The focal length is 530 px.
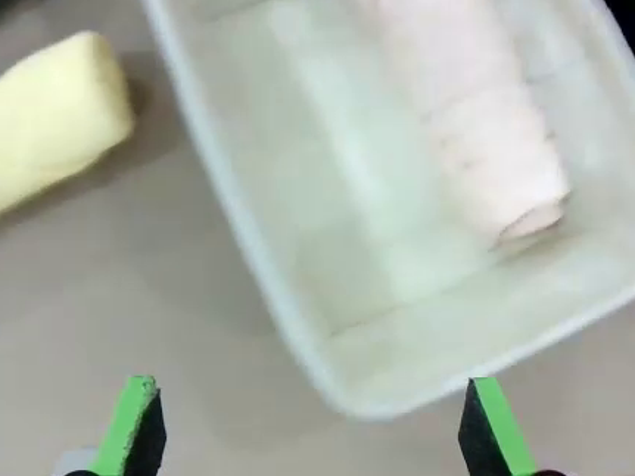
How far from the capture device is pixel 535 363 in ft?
1.182

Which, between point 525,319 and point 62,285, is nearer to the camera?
point 525,319

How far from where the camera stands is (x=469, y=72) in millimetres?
290

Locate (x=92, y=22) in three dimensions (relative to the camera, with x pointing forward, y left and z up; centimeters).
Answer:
(34.9, 16.6, 15.9)

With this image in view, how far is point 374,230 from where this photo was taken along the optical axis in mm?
355

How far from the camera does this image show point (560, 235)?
0.338 m

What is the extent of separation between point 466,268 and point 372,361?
0.378 feet

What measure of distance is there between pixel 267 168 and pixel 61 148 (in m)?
0.134

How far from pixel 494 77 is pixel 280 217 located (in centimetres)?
16.2

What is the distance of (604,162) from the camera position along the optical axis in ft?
0.916

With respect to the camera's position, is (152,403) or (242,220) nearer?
(152,403)

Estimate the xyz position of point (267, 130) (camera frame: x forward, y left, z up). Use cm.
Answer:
(35.2, 3.4, 7.2)

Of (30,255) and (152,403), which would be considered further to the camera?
(30,255)

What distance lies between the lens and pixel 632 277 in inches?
9.72

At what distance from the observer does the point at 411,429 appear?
355 millimetres

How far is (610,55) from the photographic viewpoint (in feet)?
0.802

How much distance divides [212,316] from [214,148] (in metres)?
0.154

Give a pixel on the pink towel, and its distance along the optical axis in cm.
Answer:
(455, 77), 28.9 cm
